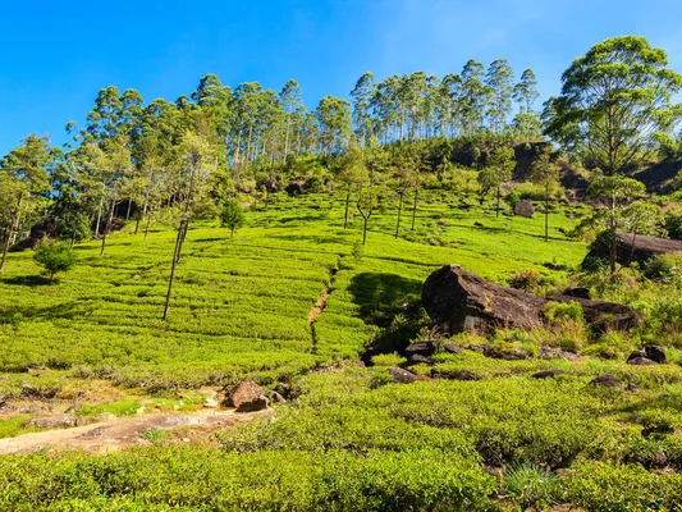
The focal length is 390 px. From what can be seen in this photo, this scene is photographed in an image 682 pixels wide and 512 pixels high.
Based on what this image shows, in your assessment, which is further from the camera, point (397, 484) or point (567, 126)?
point (567, 126)

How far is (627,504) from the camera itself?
5.63 metres

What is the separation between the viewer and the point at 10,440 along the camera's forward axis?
504 inches

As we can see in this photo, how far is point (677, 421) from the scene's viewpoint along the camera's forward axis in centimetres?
869

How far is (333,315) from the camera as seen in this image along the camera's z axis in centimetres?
3180

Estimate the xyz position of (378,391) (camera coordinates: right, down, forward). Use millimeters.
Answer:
(1322, 4772, 13796)

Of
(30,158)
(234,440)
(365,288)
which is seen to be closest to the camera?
(234,440)

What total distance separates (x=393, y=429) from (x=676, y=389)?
820 cm

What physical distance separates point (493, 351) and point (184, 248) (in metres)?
42.0

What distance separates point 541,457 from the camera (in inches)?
330

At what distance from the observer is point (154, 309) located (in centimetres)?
3217

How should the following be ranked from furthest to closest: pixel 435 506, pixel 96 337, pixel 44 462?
pixel 96 337 → pixel 44 462 → pixel 435 506

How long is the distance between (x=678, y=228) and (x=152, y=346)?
58.3 m

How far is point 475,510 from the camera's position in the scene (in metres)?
6.34

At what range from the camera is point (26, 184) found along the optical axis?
44.5 meters

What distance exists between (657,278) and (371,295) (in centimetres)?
2129

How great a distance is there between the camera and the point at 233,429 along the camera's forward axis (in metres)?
11.9

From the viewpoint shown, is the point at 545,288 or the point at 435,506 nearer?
the point at 435,506

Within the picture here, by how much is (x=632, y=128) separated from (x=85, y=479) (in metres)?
36.6

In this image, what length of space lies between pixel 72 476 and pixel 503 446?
867 cm

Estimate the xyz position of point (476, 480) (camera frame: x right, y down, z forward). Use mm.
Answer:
(2339, 3867, 6663)

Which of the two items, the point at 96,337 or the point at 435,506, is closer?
the point at 435,506

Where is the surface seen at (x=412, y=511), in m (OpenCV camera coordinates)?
(1.21, 4.30, 6.56)
